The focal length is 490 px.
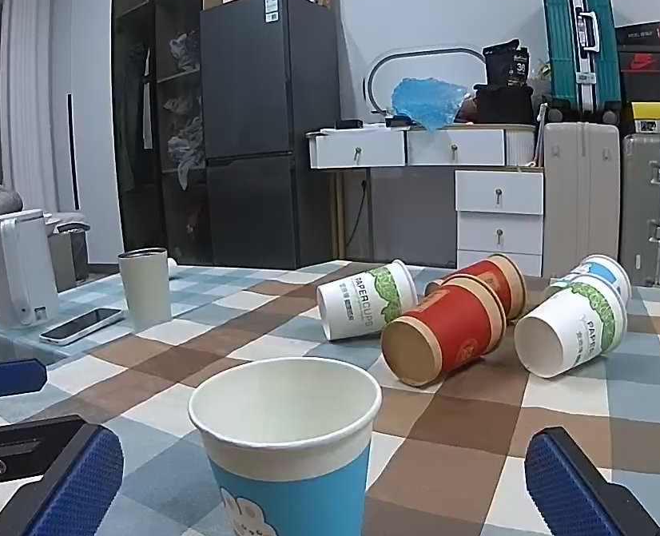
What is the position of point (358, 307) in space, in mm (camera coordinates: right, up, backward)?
(26, -37, -452)

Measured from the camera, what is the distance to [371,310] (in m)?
0.452

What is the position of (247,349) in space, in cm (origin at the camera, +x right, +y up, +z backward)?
(-7.8, -7.6, -45.3)

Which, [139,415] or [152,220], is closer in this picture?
[139,415]

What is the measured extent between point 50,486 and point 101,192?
3.524m

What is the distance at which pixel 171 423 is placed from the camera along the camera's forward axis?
1.032 ft

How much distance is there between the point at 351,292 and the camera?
0.456 m

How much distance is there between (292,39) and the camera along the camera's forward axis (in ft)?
7.371

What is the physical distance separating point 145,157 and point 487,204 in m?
2.412

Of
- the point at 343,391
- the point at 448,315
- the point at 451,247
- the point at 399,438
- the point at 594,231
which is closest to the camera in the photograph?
the point at 343,391

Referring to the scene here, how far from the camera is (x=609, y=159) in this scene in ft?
4.854

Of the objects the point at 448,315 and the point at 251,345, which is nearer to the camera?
the point at 448,315

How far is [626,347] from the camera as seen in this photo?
1.323ft

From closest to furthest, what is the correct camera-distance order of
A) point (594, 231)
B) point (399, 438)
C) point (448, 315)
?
point (399, 438) < point (448, 315) < point (594, 231)

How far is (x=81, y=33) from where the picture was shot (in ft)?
9.787

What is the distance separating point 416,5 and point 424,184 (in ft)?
3.371

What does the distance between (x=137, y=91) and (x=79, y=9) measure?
3.026ft

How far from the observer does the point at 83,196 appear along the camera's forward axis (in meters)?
3.245

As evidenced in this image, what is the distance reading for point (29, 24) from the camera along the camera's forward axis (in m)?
2.772

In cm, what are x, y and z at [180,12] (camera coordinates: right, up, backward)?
(-93.8, 164.6, -272.7)

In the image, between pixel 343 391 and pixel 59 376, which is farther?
pixel 59 376

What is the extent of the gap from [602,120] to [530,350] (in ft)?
5.223

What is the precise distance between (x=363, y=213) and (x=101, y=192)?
1872 mm
